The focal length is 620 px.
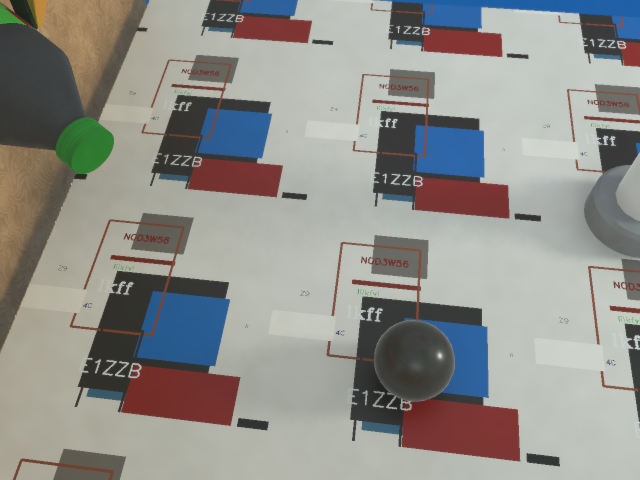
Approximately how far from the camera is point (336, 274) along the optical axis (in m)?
0.601

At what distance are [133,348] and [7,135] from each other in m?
0.265

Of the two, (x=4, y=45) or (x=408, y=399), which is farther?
(x=408, y=399)

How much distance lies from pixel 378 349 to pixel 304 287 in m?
0.114

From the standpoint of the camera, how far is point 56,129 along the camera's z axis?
13.56 inches

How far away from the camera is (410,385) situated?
48.9cm

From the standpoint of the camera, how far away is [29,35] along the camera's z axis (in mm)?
350

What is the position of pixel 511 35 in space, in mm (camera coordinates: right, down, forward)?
(240, -257, 780)

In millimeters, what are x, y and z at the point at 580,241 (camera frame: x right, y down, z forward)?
(258, 1, 616)

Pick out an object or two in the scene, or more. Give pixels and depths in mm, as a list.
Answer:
- ball (414, 360): 485 mm

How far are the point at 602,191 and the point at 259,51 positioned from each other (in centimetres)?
43.1

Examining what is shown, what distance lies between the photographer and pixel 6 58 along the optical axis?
33.5cm

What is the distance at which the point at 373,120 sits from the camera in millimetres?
707

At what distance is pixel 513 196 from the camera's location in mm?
647

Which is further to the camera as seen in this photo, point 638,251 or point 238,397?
point 638,251

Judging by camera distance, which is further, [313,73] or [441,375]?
[313,73]

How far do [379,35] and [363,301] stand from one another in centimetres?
37.5

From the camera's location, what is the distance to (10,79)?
336mm
